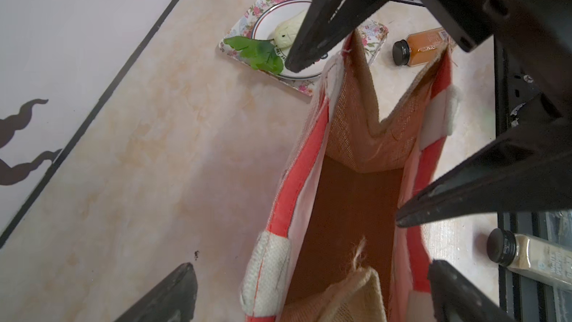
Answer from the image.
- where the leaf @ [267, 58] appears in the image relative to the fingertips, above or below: Above.
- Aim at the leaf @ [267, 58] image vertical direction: Up.
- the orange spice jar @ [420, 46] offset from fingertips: Right: 7.8 inches / up: 1.2 inches / forward: 15.7 inches.
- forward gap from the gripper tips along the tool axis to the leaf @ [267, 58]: 15.4 inches.
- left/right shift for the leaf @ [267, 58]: Left: 3.0 inches.
